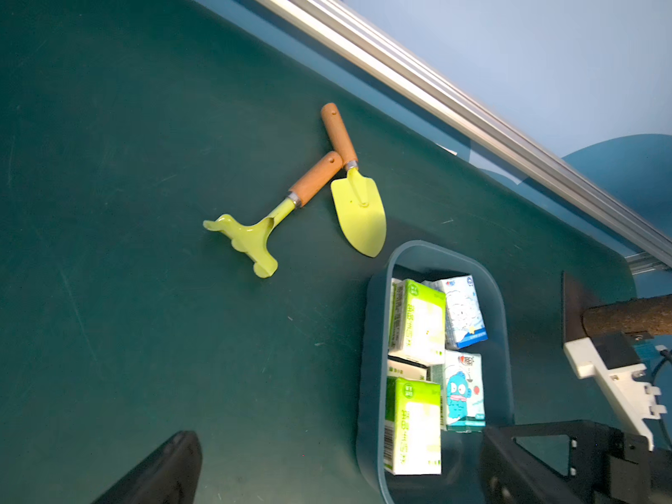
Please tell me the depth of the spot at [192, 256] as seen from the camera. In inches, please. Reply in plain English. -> From the lens, the spot at [192, 256] is about 10.1 inches away.
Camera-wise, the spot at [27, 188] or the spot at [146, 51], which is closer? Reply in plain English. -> When the spot at [27, 188] and the spot at [146, 51] are compared by distance to the camera, the closer is the spot at [27, 188].
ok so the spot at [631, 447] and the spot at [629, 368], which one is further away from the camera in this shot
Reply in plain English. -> Of the pair the spot at [631, 447] and the spot at [629, 368], the one farther out is the spot at [629, 368].
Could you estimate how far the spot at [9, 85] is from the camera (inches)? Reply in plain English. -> The z-distance from the camera to the spot at [9, 85] is 9.6 inches.
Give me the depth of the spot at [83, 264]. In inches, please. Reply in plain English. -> The camera's distance to the spot at [83, 264] comes out to 8.8 inches.
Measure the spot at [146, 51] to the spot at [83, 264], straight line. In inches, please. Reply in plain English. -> A straight line from the spot at [146, 51] to the spot at [83, 264] would be 8.4 inches long.
